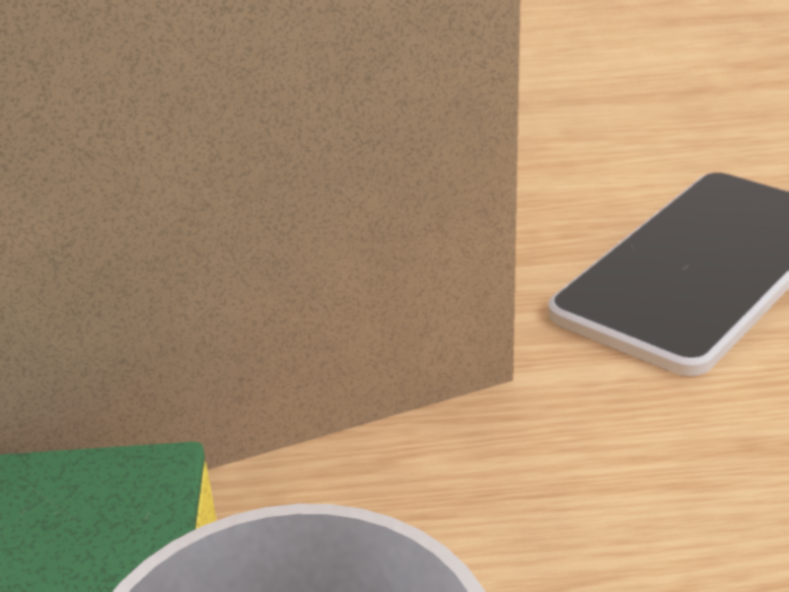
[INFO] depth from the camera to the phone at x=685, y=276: 457 mm
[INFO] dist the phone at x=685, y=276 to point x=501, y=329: 97 mm
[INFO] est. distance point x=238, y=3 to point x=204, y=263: 80 mm
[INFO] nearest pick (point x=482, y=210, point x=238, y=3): Point x=238, y=3
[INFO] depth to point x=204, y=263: 344 mm
